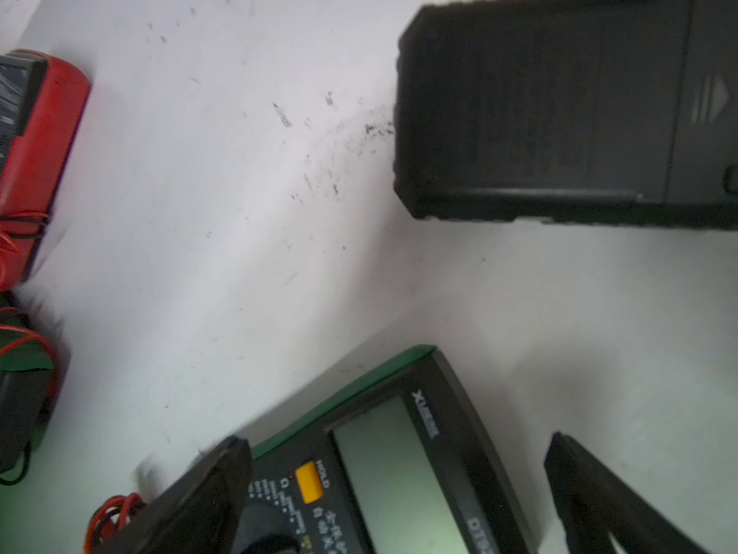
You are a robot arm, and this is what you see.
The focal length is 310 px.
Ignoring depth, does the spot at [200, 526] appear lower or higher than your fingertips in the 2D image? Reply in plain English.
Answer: The spot at [200, 526] is lower in the 2D image.
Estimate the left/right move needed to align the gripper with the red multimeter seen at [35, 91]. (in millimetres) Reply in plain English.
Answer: Roughly 286 mm left for the red multimeter seen at [35, 91].
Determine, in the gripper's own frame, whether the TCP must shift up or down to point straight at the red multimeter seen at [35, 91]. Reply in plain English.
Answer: To aim directly at the red multimeter seen at [35, 91], the end effector must shift, in its own frame, up.
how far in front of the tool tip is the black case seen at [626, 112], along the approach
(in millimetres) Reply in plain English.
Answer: The black case seen at [626, 112] is 37 mm ahead.
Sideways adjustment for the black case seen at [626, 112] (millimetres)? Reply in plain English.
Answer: It's 66 mm right.
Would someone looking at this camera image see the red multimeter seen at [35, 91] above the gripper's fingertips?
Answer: Yes.
